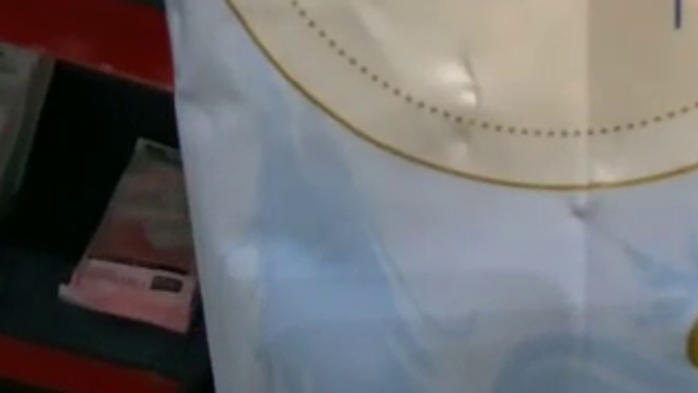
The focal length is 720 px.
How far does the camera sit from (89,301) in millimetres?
727

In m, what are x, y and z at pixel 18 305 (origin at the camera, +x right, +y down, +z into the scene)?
(-0.306, 0.105, 0.736)

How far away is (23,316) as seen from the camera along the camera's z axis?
0.728m

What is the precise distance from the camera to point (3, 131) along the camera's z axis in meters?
0.751

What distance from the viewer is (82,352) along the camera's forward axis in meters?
0.716

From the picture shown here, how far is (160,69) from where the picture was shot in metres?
0.403

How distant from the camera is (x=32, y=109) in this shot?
2.563 ft

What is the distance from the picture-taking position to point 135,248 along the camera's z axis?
2.485 feet

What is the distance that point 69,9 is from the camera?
0.404m

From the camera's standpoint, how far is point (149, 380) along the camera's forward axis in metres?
0.715
